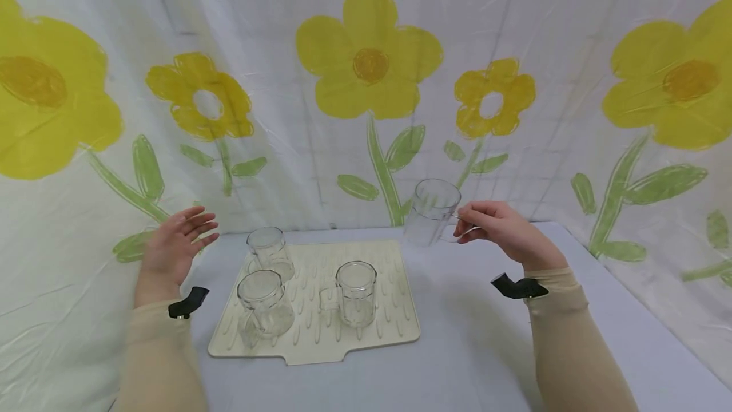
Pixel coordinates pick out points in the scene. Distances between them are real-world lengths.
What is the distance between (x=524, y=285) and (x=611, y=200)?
1.365 ft

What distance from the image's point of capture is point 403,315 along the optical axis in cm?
55.6

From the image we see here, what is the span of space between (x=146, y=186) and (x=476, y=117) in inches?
27.24

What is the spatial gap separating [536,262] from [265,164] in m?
0.58

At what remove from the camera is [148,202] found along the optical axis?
518 millimetres

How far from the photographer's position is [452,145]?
0.64 metres

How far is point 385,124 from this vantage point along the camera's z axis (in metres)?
0.60

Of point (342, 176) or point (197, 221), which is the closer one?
point (197, 221)

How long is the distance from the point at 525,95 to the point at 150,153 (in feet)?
2.56

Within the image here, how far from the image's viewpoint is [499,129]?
62.8cm

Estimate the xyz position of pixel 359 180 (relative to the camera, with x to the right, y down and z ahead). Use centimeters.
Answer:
(-2.7, -7.2, 67.7)

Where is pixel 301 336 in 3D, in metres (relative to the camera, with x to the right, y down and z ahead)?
(-0.131, 0.278, 0.519)

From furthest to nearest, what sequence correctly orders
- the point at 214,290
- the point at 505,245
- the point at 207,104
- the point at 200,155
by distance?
the point at 214,290, the point at 200,155, the point at 207,104, the point at 505,245

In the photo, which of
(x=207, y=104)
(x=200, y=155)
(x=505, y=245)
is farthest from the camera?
(x=200, y=155)

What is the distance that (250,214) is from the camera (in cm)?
72.2

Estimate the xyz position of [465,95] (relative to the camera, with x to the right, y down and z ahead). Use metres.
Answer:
(0.201, -0.260, 0.574)

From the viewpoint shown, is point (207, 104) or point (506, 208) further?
point (207, 104)

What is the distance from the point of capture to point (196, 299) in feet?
1.43

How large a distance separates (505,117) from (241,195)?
25.89 inches

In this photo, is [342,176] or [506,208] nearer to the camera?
[506,208]

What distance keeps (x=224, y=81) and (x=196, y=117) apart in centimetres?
10.1

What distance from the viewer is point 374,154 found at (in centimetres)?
64.2

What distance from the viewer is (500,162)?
68.2cm
